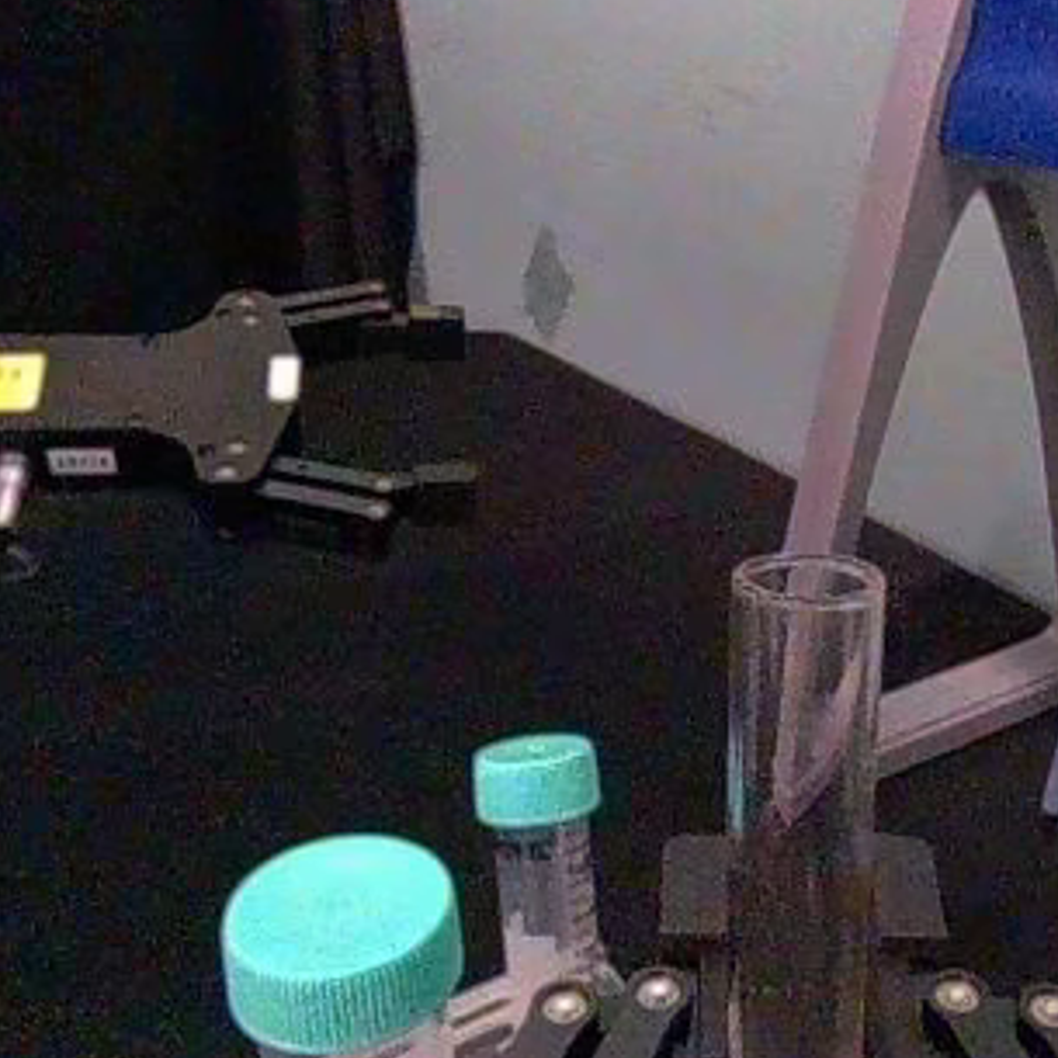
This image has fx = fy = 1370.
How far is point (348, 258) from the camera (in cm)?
102.7
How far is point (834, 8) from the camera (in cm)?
59.4
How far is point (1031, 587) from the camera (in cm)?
56.4
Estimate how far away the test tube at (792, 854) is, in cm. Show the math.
Real size ≈ 1.5 cm
Opposite edges: (734, 852), (872, 857)
Apparent size = √((872 − 734)² + (857 − 852)²) = 138 px
Distance = focal length × real size ÷ apparent size = 1370 × 1.5 ÷ 138 = 14.9 cm
